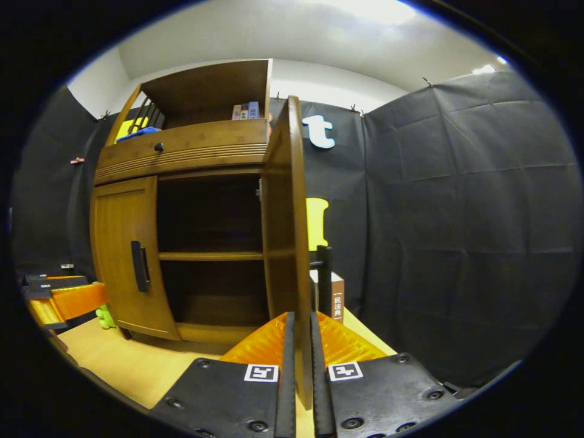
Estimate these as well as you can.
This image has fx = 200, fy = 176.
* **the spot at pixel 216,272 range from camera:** 75.5 cm.
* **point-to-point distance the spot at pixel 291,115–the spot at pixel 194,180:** 42.1 cm.
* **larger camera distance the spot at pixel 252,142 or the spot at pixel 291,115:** The spot at pixel 252,142.
